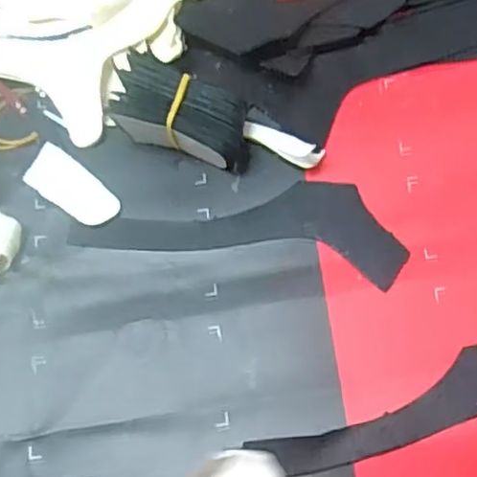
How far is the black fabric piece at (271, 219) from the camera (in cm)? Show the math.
Edge pixels: (73, 223), (400, 271)
Physical size ≈ 18.9 cm
Size in the image = √((400 - 73)² + (271 - 223)²) = 331 px
Focal length ≈ 650 px
Depth = focal length · physical size / size in the image = 650 · 18.9 / 331 = 37.1 cm
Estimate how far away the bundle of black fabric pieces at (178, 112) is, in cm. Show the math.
Edge pixels: (107, 110), (249, 155)
Physical size ≈ 8.7 cm
Size in the image = √((249 - 107)² + (155 - 110)²) = 149 px
Depth = focal length · physical size / size in the image = 650 · 8.7 / 149 = 38.0 cm
